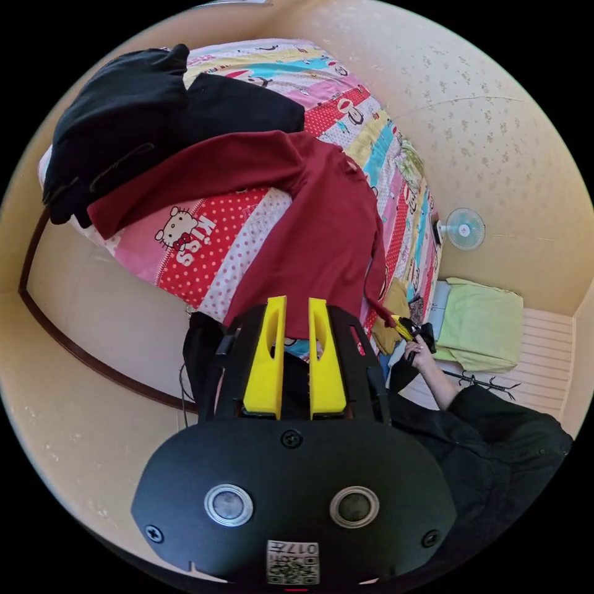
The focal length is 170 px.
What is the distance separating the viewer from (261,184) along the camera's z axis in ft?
1.037

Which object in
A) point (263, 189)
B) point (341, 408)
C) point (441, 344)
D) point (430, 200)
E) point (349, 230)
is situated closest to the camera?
point (341, 408)

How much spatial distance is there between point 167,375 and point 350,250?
0.971m

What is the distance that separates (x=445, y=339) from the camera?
1479 millimetres

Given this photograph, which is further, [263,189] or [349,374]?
[263,189]

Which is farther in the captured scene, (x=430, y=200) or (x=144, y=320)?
(x=430, y=200)

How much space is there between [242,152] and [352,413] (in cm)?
40.6

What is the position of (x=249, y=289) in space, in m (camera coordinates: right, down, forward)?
(-0.094, -0.025, 0.316)

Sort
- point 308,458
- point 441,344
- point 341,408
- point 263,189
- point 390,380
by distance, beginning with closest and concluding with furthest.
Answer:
point 308,458 < point 341,408 < point 263,189 < point 390,380 < point 441,344

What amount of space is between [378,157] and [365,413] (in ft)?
3.089

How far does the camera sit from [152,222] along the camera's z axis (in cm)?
21.6

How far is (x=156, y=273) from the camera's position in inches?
9.75

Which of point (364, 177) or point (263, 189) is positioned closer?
point (263, 189)

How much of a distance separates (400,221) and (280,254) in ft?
2.286

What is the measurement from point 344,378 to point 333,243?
0.403m

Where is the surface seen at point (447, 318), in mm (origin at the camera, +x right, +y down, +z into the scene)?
(1640, 175, 1539)

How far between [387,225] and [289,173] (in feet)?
1.642

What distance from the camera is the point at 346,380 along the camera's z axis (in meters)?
0.071

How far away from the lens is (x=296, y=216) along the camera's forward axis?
34.6cm

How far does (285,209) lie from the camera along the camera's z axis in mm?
365

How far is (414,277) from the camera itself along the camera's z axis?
0.852 meters

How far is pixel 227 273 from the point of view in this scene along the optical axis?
0.307 metres

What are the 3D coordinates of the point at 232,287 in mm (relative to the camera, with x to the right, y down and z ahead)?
(-130, -30, 317)
